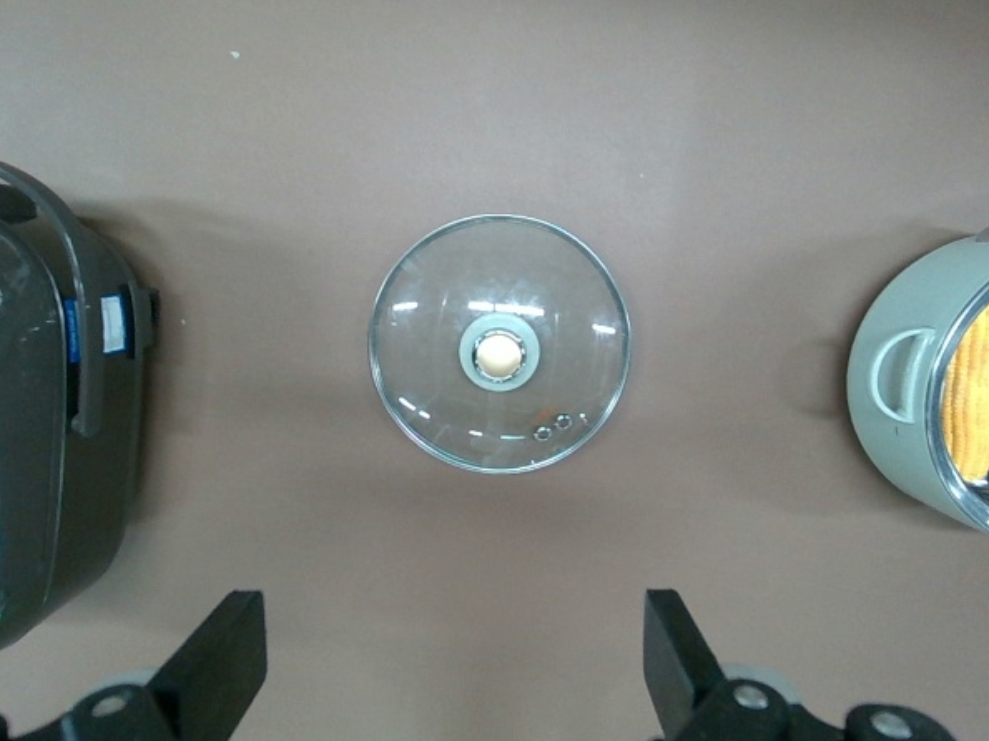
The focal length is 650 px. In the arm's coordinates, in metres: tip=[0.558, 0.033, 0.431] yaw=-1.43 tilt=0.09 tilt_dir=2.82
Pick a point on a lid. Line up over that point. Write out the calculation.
Lid: at (501, 333)
Going straight down, the gripper lands at: (503, 354)
Error right in the picture ≈ -0.001 m
Error up in the picture ≈ 0.018 m
Picture right, in the arm's axes = (cos(yaw), sin(yaw)) = (cos(-1.43), sin(-1.43)) = (0.140, -0.990)
Picture up, in the arm's axes = (-sin(yaw), cos(yaw)) = (0.990, 0.140)
Move = error right * picture right + error up * picture up = -0.001 * (0.140, -0.990) + 0.018 * (0.990, 0.140) = (0.018, 0.004) m
New position = tip + move = (0.558, 0.033) + (0.018, 0.004) = (0.576, 0.037) m
Distance to move = sqrt(0.018^2 + 0.004^2) = 0.018 m
Lined up before the move (within 0.02 m)? 0.018 < 0.02, so yes
